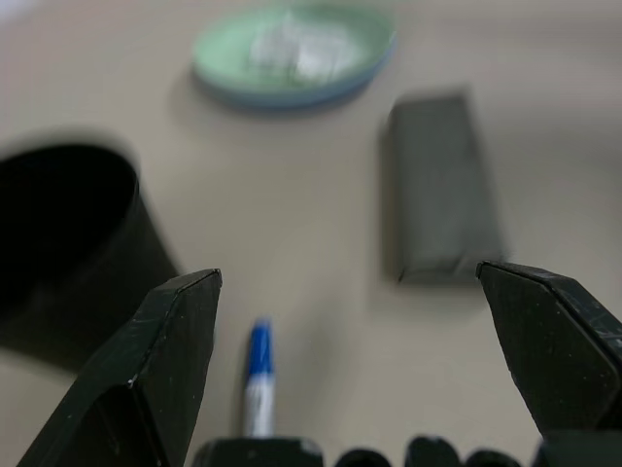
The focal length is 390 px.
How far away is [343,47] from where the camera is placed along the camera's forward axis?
363mm

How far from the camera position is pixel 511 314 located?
0.088 meters

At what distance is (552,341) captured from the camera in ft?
0.239

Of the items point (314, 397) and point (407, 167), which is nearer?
point (314, 397)

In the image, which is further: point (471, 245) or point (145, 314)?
point (471, 245)

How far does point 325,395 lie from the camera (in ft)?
0.623

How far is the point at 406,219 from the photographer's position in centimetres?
22.6

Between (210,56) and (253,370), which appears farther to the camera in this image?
(210,56)

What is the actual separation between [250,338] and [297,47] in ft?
0.933

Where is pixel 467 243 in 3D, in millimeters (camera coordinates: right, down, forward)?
(87, 4, 212)

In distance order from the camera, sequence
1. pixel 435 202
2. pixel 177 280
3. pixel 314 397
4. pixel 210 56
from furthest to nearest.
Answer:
pixel 210 56 > pixel 435 202 > pixel 314 397 > pixel 177 280

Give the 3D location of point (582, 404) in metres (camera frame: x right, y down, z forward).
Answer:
(0.047, 0.029, 0.065)

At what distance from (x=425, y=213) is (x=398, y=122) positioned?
86 mm

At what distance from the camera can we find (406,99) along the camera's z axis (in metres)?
0.289

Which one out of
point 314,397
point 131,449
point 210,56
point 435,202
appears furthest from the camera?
point 210,56

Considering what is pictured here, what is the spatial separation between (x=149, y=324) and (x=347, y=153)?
242mm

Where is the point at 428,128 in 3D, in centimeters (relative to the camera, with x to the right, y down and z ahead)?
(8.2, -7.5, 26.8)

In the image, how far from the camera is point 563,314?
0.070 meters

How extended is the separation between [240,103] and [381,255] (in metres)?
0.196

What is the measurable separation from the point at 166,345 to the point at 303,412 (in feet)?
0.457

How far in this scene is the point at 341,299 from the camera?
0.220 metres

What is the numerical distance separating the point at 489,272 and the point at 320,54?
0.315m

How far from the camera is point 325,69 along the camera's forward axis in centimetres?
33.7
